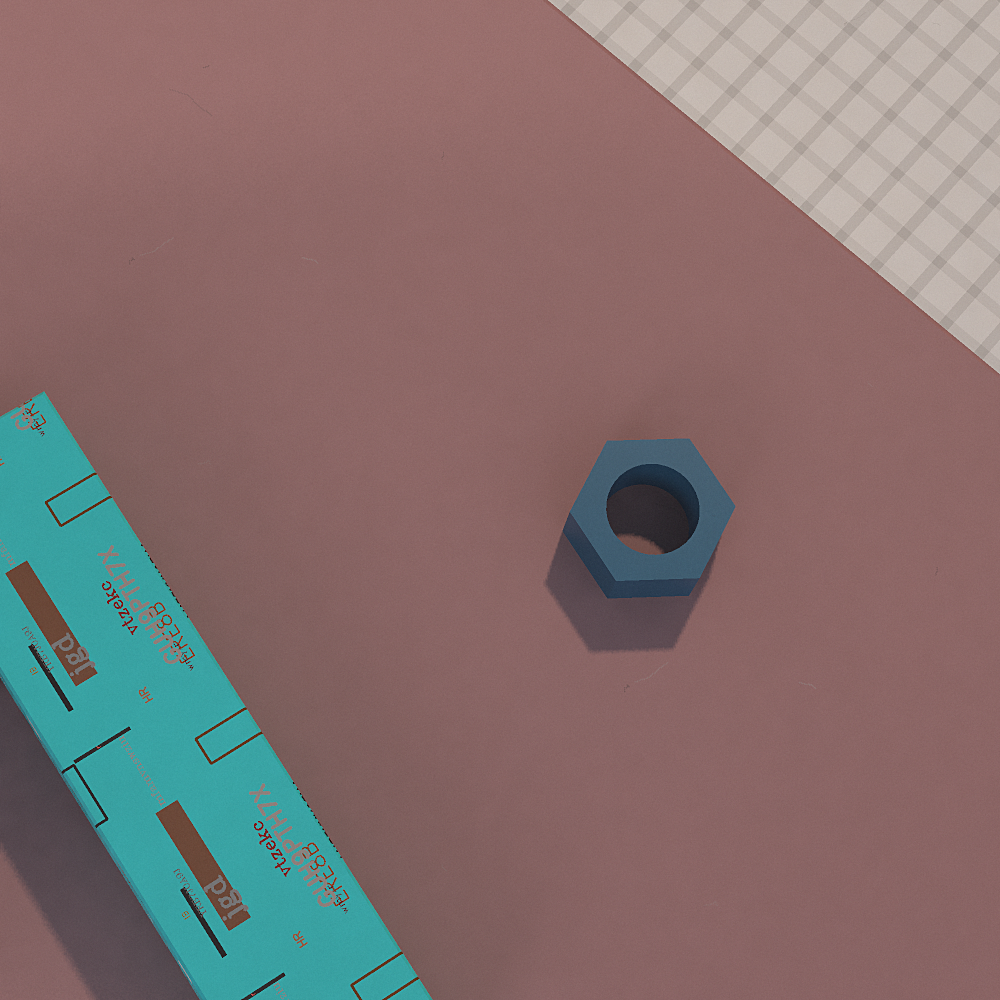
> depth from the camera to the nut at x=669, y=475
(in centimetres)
72.9 cm
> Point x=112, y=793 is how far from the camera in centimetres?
67.5 cm
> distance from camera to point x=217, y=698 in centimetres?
68.4 cm
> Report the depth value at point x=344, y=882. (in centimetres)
67.4 cm
